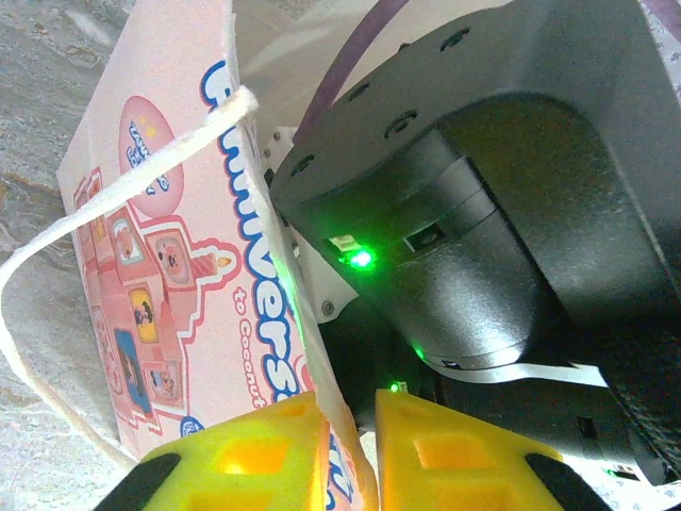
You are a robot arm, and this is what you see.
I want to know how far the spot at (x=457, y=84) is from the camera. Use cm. about 6.2 centimeters
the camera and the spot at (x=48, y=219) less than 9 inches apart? nope
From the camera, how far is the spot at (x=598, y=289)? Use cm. about 6.8 centimeters
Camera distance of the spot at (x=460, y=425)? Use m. about 0.072 meters
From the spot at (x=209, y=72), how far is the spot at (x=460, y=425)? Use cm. about 9.9 centimeters
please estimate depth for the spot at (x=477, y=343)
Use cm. about 8.5 centimeters
